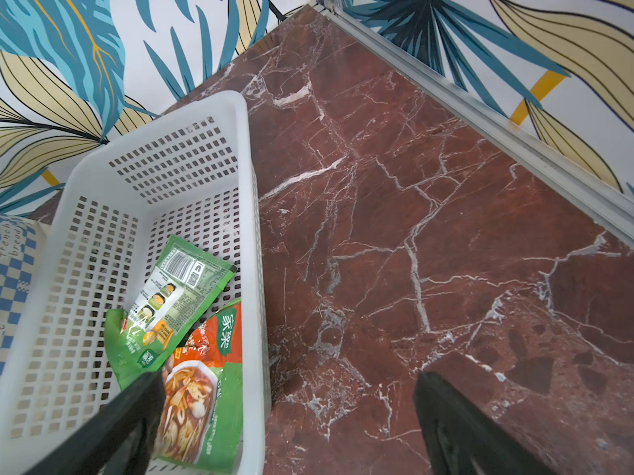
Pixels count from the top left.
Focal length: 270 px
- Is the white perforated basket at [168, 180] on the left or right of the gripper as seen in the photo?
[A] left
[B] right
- [A] left
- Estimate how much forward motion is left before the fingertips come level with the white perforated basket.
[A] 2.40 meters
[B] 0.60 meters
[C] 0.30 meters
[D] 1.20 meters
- [C] 0.30 meters
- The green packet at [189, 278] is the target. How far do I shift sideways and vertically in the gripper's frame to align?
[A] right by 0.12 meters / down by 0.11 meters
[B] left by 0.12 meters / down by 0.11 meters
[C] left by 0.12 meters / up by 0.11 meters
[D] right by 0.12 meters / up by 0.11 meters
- [B] left by 0.12 meters / down by 0.11 meters
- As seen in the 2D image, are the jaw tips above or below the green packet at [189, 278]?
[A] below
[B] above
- [A] below
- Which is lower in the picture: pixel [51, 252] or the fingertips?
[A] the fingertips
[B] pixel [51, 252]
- [A] the fingertips
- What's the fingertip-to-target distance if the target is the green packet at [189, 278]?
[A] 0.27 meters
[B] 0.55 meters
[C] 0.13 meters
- [A] 0.27 meters
